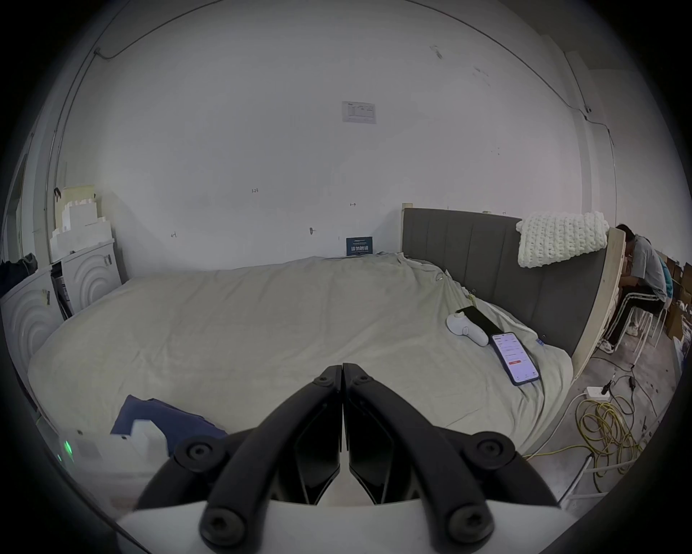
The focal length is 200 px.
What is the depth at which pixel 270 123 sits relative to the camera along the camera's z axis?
0.977 meters

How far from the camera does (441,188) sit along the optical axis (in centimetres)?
130.6

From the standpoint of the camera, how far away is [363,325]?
0.547m

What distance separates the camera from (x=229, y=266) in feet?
3.967

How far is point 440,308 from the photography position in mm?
590

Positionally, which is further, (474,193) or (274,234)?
(474,193)

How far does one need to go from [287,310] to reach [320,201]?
806mm

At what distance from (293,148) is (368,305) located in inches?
41.20

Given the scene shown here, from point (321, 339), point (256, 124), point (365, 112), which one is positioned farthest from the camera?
point (365, 112)

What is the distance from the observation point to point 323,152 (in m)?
1.105

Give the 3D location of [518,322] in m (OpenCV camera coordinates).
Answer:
(0.486, 0.127, 0.436)

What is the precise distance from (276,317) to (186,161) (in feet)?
4.111

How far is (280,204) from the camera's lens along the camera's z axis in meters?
1.161

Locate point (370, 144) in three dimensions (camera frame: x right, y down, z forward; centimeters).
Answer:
(15.4, -85.2, 113.5)

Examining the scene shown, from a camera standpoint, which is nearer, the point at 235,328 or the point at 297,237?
the point at 235,328

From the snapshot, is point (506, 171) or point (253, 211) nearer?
point (253, 211)

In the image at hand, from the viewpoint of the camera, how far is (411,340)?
474 mm

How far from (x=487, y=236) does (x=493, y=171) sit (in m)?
1.356

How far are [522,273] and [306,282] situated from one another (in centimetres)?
78.9

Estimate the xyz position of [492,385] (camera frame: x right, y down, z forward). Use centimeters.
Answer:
(30.0, 22.2, 31.2)

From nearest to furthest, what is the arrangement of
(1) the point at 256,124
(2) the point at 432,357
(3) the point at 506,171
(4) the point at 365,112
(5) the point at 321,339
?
(2) the point at 432,357, (5) the point at 321,339, (1) the point at 256,124, (4) the point at 365,112, (3) the point at 506,171

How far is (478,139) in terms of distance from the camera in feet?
3.968

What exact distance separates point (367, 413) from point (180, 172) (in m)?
1.585
